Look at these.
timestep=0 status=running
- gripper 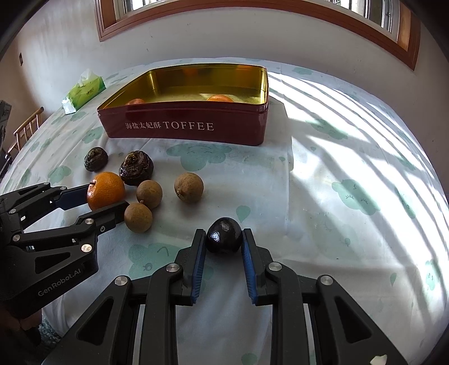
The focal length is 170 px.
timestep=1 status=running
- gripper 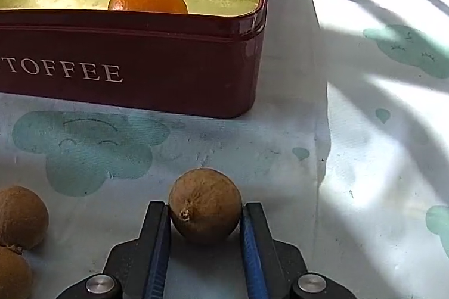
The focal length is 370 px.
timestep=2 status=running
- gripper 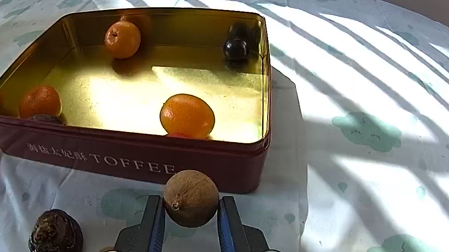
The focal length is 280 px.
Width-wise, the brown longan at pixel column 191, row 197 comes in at 1 inch.
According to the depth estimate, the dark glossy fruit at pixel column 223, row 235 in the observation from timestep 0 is 4 inches from the camera.
